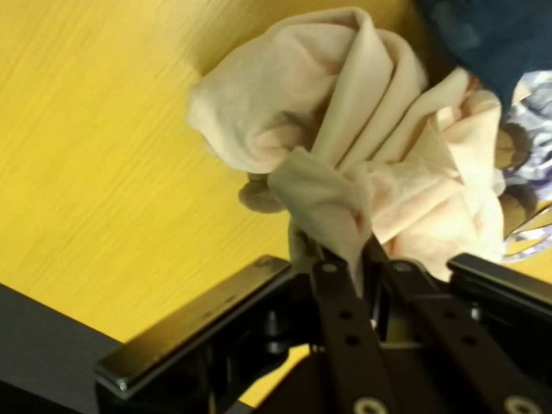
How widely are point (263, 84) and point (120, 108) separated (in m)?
0.14

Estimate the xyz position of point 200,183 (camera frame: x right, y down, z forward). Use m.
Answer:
(-0.065, -0.020, 0.361)

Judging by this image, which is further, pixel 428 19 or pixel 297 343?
pixel 428 19

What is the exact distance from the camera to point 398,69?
234mm

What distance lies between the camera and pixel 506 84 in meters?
0.27

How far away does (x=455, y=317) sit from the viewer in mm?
97

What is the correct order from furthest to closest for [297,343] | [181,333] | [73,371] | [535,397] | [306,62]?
[73,371] → [306,62] → [297,343] → [181,333] → [535,397]

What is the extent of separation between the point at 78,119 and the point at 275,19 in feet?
0.55

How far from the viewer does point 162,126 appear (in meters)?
0.33

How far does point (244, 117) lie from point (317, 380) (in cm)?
19.0

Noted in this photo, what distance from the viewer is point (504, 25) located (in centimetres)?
25.5

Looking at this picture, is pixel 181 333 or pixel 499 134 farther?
pixel 499 134

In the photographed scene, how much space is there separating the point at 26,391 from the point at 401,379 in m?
2.19

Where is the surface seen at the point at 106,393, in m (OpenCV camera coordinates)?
(-0.032, 0.035, 0.078)

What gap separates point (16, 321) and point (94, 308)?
1403mm

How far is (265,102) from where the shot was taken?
24.7 centimetres

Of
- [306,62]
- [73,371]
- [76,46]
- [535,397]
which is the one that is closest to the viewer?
[535,397]

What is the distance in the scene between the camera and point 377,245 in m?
0.15

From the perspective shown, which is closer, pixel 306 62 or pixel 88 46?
pixel 306 62

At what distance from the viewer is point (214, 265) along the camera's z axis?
0.41 meters

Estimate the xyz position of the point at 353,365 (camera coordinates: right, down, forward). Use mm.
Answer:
(14, 30, 79)

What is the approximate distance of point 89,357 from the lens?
165.9 cm

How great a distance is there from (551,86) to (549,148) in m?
0.04
